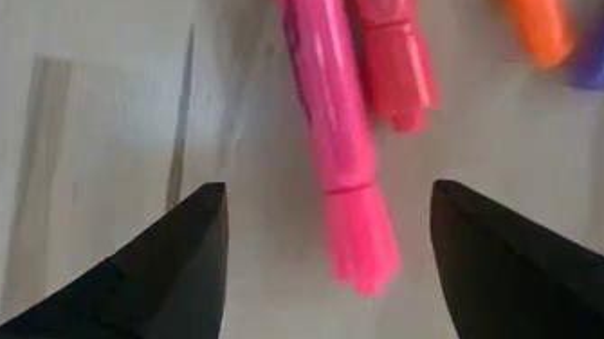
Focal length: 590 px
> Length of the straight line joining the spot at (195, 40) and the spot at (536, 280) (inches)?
4.6 inches
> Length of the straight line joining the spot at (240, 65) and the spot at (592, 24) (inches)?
4.0 inches
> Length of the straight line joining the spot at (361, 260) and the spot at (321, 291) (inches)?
0.7 inches
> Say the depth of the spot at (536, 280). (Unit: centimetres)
7.6 centimetres
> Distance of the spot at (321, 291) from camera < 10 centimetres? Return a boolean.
false
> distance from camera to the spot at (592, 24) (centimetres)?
16.5 centimetres
